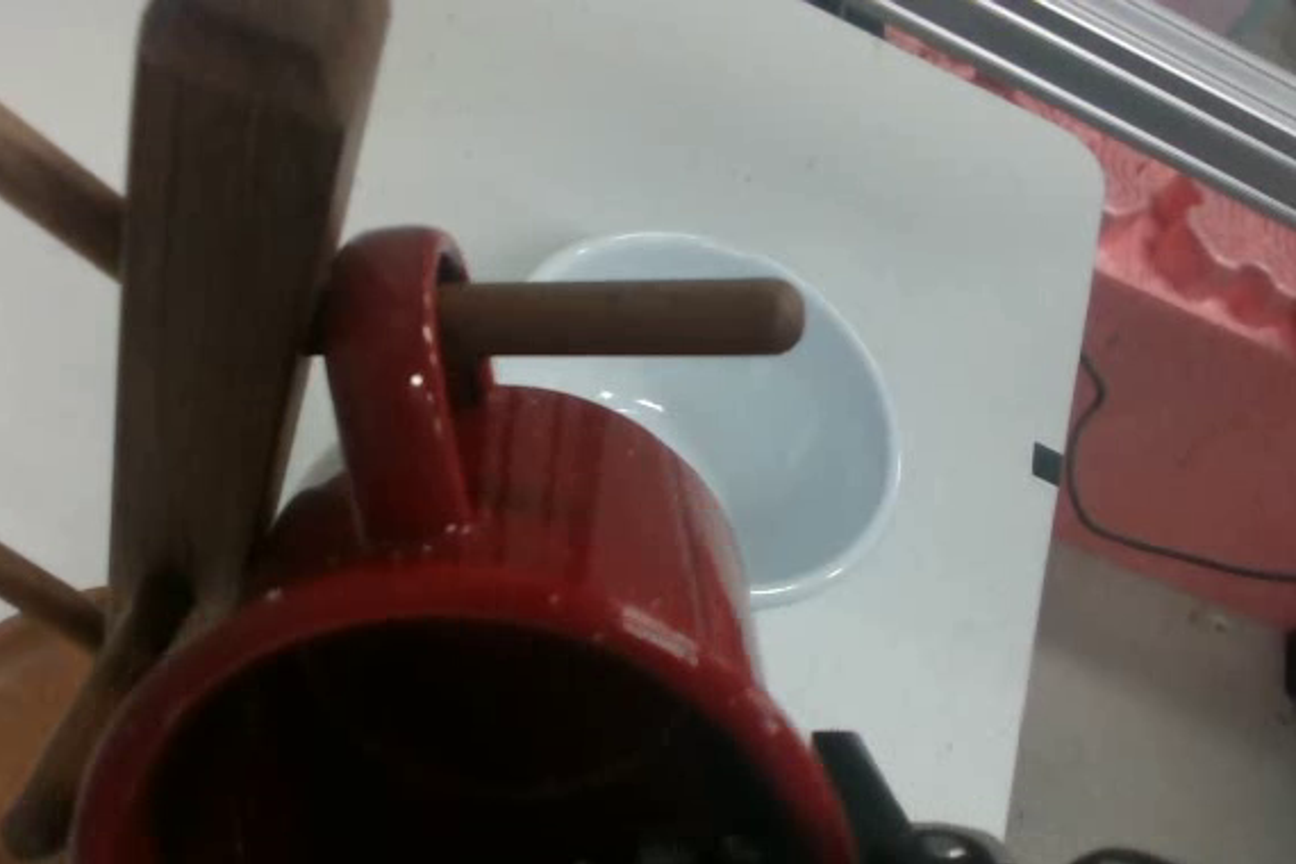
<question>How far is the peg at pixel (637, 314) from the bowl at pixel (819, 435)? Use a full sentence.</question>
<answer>The bowl lies at a distance from the peg of about 324 mm.</answer>
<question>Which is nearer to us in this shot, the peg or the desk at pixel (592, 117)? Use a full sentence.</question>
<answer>Between the peg and the desk, the lens is nearest to the peg.</answer>
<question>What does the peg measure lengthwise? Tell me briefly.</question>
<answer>Measured end to end, the peg is approximately 43 mm.</answer>
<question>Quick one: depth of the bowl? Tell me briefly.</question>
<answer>The bowl sits 474 mm from the camera.</answer>
